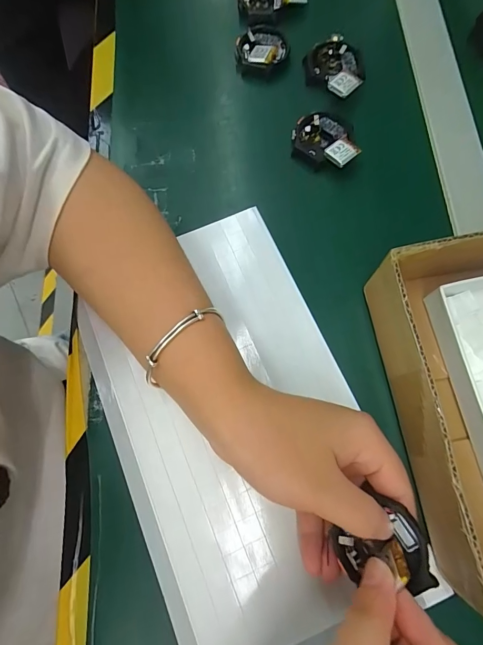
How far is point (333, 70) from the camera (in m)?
0.309
